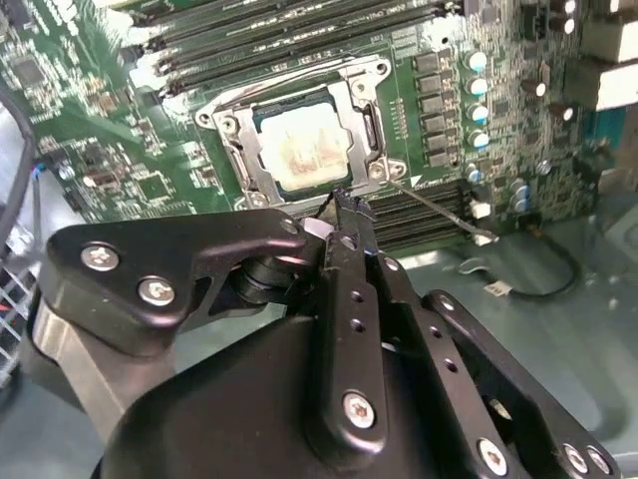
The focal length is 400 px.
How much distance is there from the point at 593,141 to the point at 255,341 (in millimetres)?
227

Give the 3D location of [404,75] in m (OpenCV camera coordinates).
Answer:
(0.044, -0.081, 0.197)

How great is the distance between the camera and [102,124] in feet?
0.682

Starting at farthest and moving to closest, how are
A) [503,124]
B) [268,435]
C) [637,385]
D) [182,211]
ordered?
[182,211], [503,124], [637,385], [268,435]

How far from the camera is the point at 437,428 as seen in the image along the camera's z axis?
7.0cm

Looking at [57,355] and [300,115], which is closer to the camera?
[57,355]

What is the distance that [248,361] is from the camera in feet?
0.228

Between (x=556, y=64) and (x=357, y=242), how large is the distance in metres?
0.154

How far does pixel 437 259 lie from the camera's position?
0.256m

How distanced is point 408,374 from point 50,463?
0.214 m

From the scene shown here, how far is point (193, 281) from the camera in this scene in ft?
0.251

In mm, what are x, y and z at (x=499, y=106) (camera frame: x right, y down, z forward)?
(96, -69, 206)

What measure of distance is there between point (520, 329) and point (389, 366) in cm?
14.2

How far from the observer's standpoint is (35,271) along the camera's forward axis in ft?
0.880

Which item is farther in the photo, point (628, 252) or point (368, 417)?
point (628, 252)

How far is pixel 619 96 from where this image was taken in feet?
0.579

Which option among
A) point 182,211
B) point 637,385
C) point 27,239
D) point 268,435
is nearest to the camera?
point 268,435

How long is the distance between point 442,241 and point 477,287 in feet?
0.125

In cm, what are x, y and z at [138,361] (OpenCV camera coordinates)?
(-3.1, 2.1, 6.8)

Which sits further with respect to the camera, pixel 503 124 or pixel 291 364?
pixel 503 124

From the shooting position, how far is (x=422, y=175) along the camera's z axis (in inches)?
8.98

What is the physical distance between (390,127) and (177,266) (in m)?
0.164

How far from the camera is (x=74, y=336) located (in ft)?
0.218
